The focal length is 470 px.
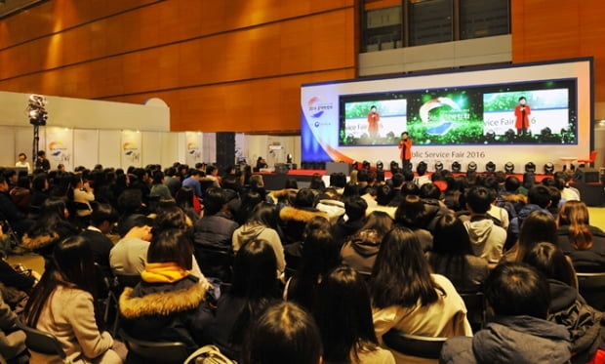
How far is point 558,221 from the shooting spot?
3.32 m

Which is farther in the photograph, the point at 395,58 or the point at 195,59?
the point at 195,59

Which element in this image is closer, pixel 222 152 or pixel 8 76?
pixel 222 152

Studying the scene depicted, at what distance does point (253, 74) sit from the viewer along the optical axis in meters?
17.9

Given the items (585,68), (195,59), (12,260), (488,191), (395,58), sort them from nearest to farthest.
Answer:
(488,191) → (12,260) → (585,68) → (395,58) → (195,59)

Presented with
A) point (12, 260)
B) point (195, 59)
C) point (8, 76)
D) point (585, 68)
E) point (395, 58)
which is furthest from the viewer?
point (8, 76)

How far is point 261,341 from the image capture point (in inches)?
45.3

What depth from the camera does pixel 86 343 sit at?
211 centimetres

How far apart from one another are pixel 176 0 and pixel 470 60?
40.3ft

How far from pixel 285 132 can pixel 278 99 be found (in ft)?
4.89

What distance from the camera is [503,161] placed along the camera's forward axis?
41.6 feet

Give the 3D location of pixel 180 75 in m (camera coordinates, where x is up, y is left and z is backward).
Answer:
(4.41, 5.07, -19.53)

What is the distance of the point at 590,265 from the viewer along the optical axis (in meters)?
2.91

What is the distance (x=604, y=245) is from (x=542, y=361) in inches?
79.2

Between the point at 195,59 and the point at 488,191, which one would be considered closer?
the point at 488,191

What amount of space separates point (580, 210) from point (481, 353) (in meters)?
2.14

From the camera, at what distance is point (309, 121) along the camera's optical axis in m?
16.2

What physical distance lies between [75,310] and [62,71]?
80.3 ft

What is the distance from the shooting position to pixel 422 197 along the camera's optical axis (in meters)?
4.79

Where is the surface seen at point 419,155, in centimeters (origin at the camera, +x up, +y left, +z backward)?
(78, -345, -1397)

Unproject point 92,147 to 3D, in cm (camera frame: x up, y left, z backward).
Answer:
(113, 696, -1560)

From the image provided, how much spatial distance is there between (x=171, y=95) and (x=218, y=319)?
62.4ft

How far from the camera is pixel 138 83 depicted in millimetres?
20609
